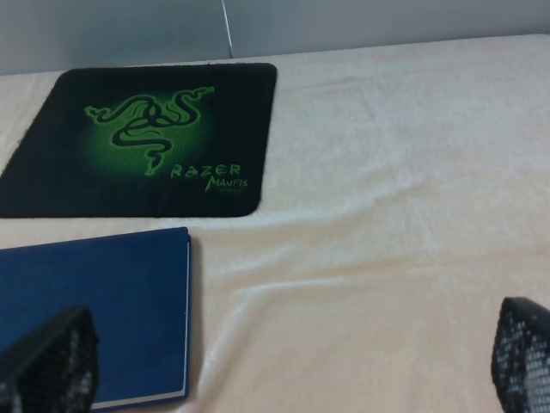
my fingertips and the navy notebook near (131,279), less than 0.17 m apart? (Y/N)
N
